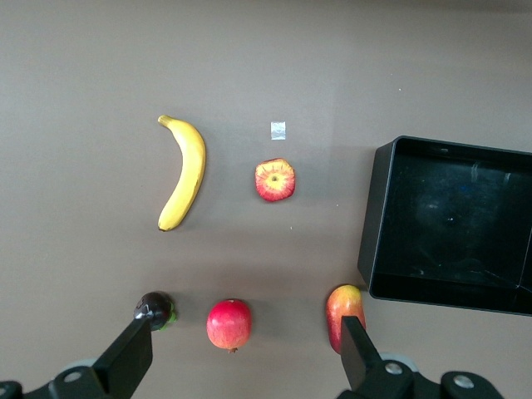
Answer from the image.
Query: If a robot wrongly reported which side of the banana at (189, 139) the apple at (274, 174) is on, what did it report, left or right?
Result: Left
Query: Which side of the apple at (274, 174), left or right as the camera sees it, would you poke so that it slides closer to the banana at (189, 139)?
Result: Right
